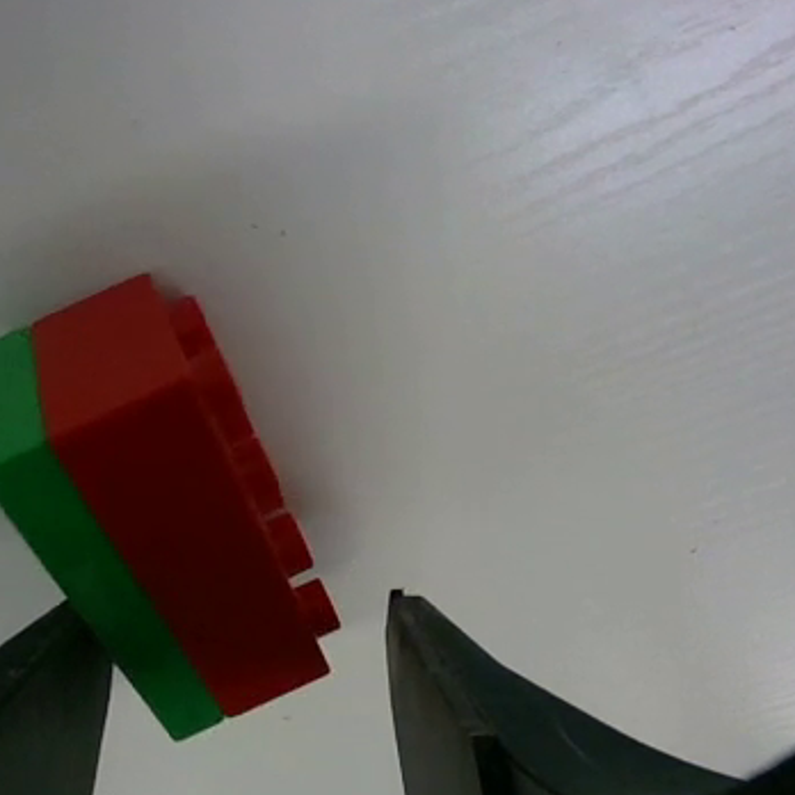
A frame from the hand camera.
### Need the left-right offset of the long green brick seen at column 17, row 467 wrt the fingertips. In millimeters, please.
27 millimeters to the left

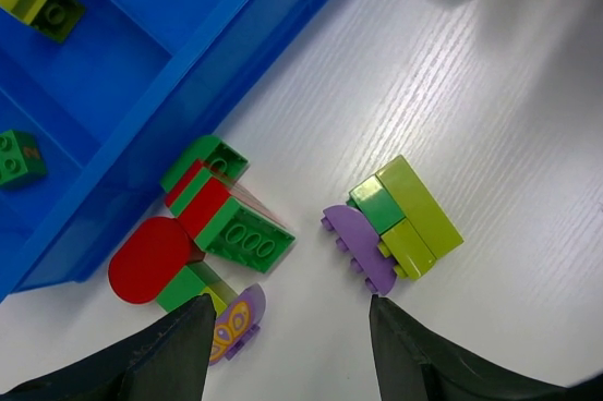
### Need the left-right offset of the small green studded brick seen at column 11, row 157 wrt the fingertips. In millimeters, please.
194 millimeters to the left

